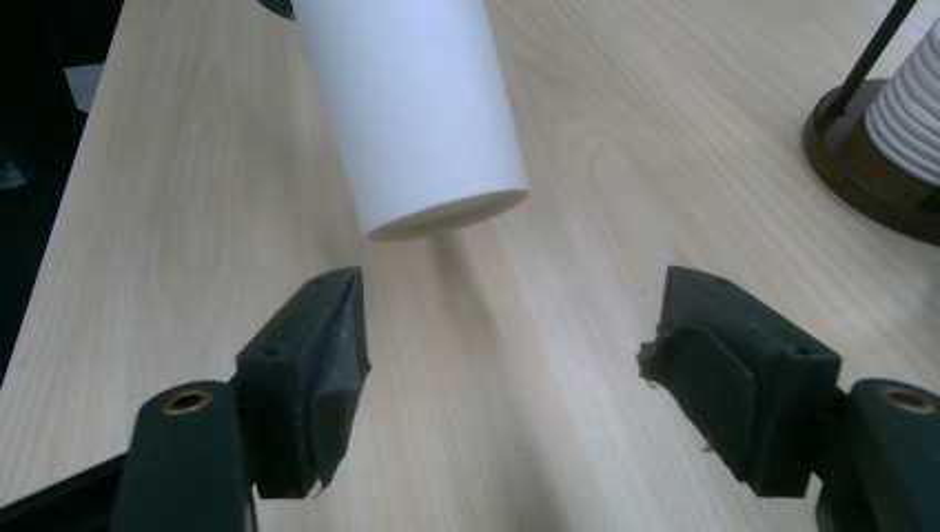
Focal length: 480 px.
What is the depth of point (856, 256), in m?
0.196
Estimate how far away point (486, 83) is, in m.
0.133
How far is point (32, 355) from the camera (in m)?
0.178
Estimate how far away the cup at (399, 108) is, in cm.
13.7
